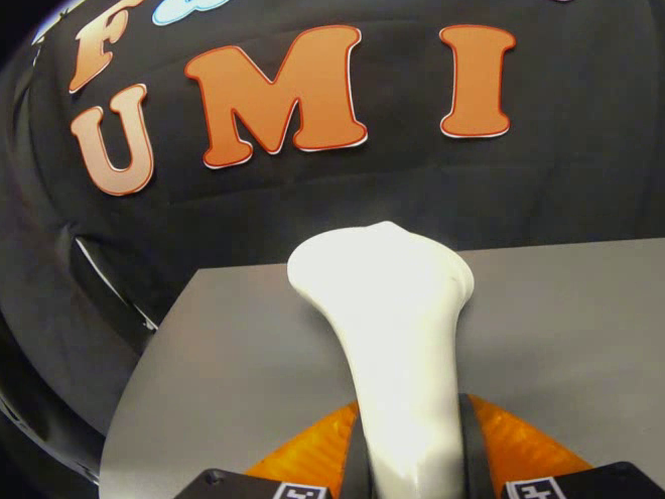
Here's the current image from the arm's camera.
- I'd like the distance from the camera to pixel (x=554, y=450).
(a) 108 mm (b) 69 mm
- (b)
- Would the grey tabletop at (x=621, y=348) be more than 310 mm from the camera in this shot?
(a) No (b) Yes
- (a)
- Which is more close to camera, pixel (x=527, y=377) or pixel (x=608, y=125)?
(a) pixel (x=608, y=125) (b) pixel (x=527, y=377)
- (b)
